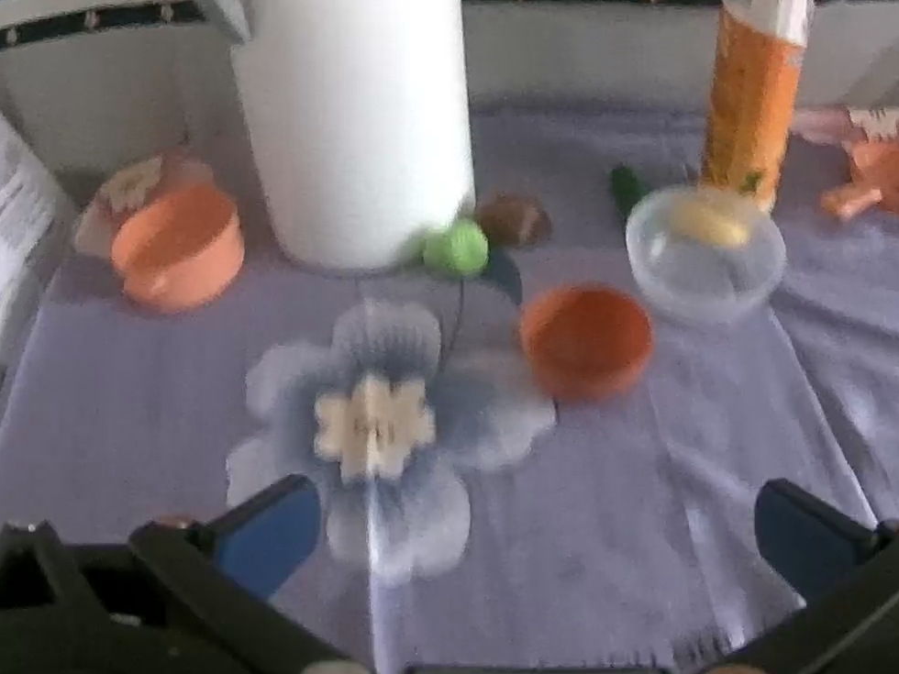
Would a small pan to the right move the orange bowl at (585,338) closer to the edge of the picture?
No
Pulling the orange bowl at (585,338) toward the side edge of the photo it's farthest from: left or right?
Left
